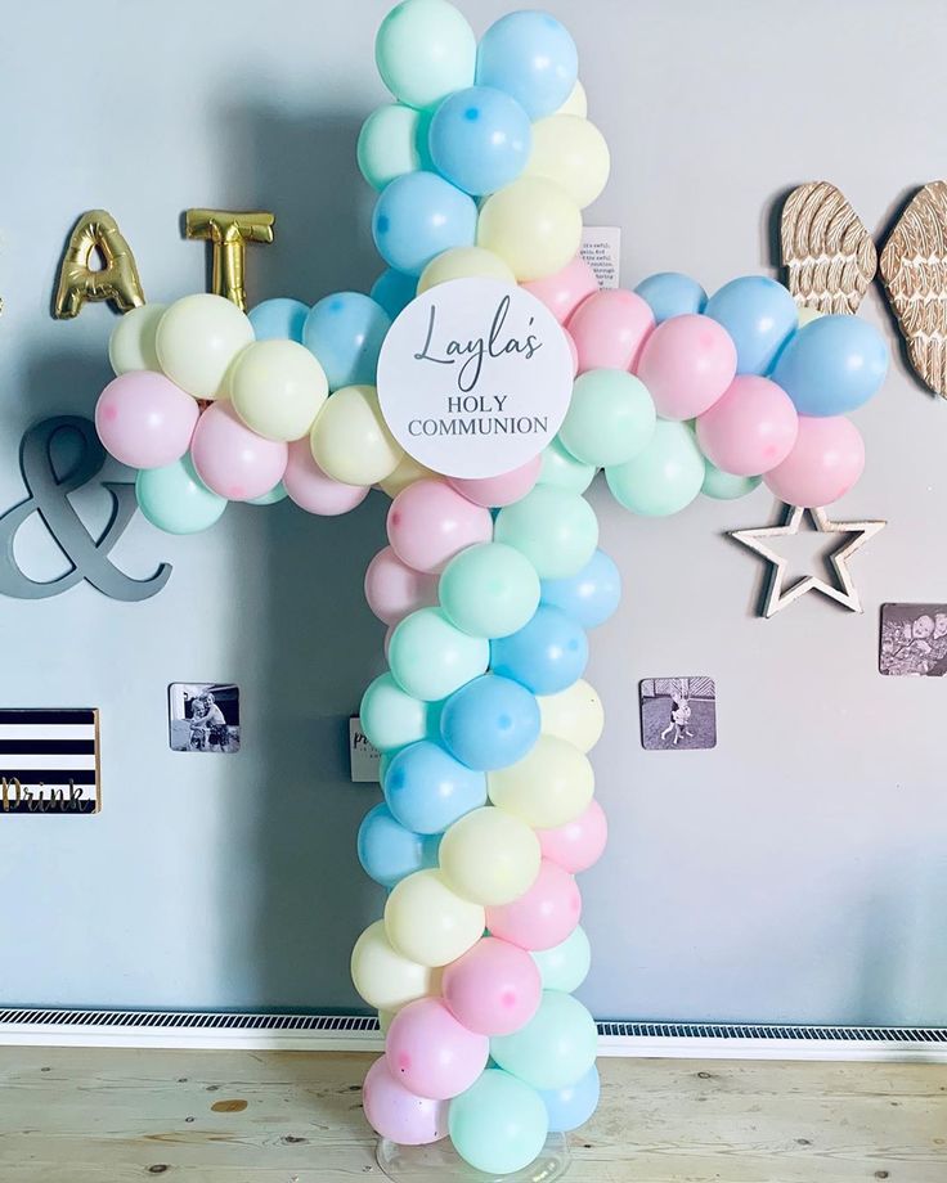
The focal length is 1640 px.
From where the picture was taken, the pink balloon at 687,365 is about 2.2 m away.
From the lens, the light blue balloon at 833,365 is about 2.2 m away.
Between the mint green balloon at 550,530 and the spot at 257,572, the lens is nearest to the mint green balloon at 550,530.
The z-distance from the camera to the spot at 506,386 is 2.2 m.
